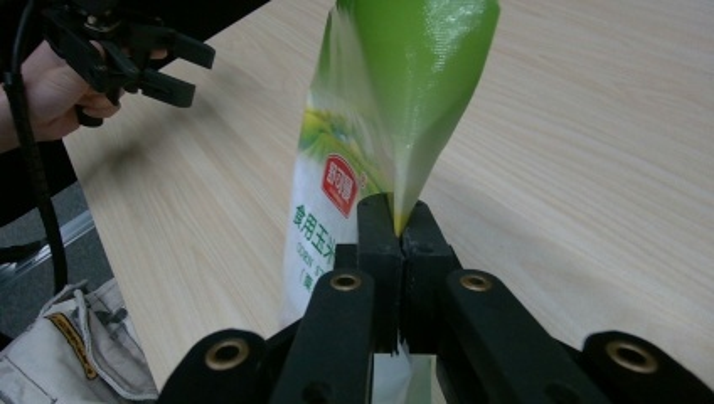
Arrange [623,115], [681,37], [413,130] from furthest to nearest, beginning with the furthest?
[681,37] > [623,115] > [413,130]

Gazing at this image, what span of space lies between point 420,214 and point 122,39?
35.3 cm

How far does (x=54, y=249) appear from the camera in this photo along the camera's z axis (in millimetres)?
383

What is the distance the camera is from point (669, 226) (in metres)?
0.236

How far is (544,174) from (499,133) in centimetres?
5.3

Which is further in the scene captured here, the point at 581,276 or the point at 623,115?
the point at 623,115

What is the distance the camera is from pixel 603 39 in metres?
0.345

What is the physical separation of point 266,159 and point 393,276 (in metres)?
0.295

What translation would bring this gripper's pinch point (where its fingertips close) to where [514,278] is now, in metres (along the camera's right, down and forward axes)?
(0.095, 0.044, 0.127)

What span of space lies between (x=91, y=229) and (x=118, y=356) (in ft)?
4.031

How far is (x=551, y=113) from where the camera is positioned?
30.9 cm

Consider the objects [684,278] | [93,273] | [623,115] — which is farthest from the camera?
[93,273]

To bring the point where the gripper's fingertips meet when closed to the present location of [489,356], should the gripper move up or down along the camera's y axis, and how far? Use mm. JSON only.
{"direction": "down", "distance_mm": 16}

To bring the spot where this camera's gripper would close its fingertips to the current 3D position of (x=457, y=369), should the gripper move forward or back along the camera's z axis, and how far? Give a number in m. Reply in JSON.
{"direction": "back", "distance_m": 0.043}

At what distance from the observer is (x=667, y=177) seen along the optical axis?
10.02 inches

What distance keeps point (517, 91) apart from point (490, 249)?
0.163 meters

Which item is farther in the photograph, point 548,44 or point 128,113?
point 128,113

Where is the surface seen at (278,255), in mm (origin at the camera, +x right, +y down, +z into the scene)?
(-61, 42, 289)

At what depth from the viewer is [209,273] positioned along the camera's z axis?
29.1 centimetres

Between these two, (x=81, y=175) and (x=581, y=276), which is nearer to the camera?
(x=581, y=276)

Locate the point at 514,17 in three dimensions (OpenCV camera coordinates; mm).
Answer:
(170, -198, 392)

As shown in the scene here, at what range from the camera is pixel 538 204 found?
26.5 cm

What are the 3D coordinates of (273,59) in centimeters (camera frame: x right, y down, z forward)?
(-10.2, -17.4, 44.8)

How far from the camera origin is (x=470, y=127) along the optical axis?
320 millimetres

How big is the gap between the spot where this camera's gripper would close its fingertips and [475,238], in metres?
0.168

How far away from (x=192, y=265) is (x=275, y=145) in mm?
135

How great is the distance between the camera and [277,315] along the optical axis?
0.260 meters
